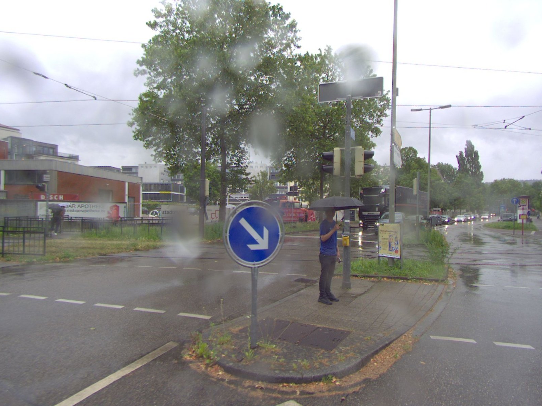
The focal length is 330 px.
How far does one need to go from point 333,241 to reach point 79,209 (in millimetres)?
22463

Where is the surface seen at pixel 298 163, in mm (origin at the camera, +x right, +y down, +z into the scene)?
(2596, -3688, 32594)

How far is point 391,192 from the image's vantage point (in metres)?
8.88

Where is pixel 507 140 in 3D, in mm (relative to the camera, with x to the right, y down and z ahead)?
(20650, -5277, 30263)

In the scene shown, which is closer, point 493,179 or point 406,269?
point 406,269

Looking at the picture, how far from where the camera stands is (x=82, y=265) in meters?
10.8

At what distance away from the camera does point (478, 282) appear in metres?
8.04

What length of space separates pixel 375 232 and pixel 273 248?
20.1 feet

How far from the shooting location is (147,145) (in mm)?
25059

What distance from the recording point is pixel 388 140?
892 centimetres

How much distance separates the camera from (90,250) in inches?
460

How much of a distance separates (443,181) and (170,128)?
4742 cm

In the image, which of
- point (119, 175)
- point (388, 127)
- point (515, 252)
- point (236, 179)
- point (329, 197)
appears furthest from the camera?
point (329, 197)

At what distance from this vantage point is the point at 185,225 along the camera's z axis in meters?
3.36

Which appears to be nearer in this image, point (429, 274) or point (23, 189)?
point (429, 274)

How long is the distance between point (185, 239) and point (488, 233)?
3487 cm

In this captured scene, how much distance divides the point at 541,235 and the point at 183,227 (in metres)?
29.7

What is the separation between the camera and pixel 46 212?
21.7 m

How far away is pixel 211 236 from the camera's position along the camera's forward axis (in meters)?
3.43

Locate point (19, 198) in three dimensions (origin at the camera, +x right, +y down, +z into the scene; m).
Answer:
(-16.40, -0.26, 21.02)

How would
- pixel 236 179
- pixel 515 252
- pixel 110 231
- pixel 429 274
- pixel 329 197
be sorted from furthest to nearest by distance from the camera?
pixel 329 197, pixel 515 252, pixel 236 179, pixel 110 231, pixel 429 274

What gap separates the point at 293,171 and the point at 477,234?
1797cm
